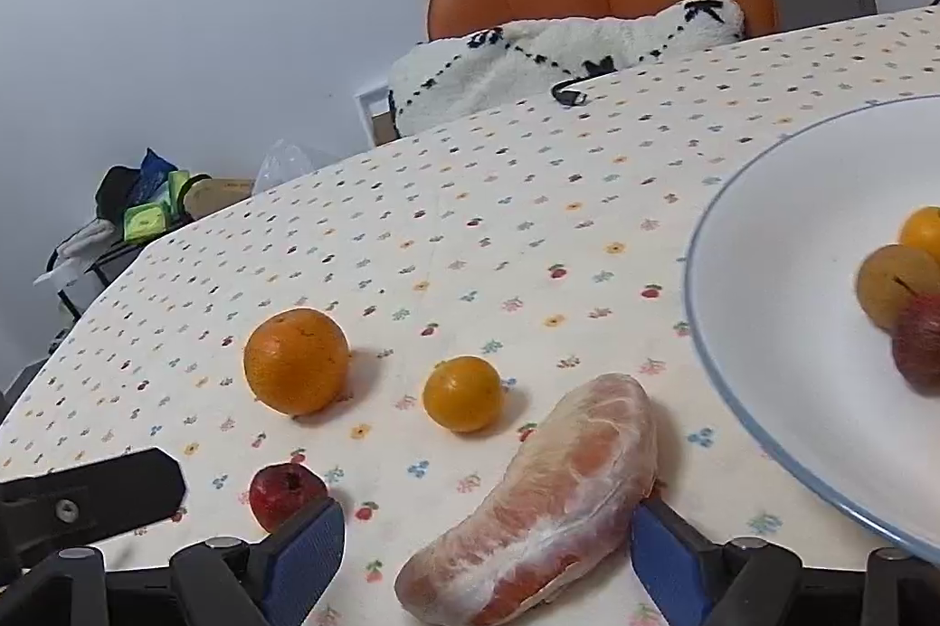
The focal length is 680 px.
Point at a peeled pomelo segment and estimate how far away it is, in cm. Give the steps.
Position in the image: (558, 508)
Edges: (444, 625), (650, 408)
Span in the image = sqrt((650 - 444)^2 + (625 - 408)^2) = 299 px
Real span: about 7.4 cm
Depth = focal length * real span / span in the image = 680 * 7.4 / 299 = 16.8 cm
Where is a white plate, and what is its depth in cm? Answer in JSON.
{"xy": [784, 341], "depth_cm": 17.4}
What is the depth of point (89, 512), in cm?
13.3
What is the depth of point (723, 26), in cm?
65.4
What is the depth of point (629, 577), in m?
0.16
